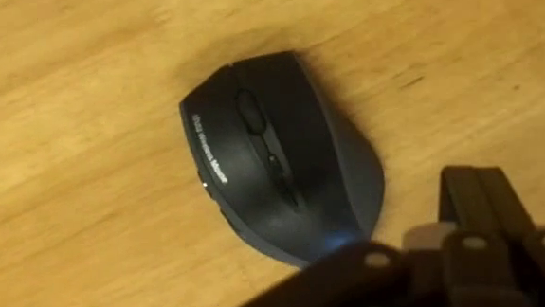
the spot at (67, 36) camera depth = 0.292 meters
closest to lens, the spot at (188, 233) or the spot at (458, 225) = The spot at (458, 225)
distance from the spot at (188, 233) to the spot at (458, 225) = 0.203 meters
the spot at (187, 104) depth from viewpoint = 0.284 meters
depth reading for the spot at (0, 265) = 0.326 meters
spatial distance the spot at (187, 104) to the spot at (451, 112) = 0.117 meters
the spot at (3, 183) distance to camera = 0.313 meters
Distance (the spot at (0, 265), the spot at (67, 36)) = 0.110 meters
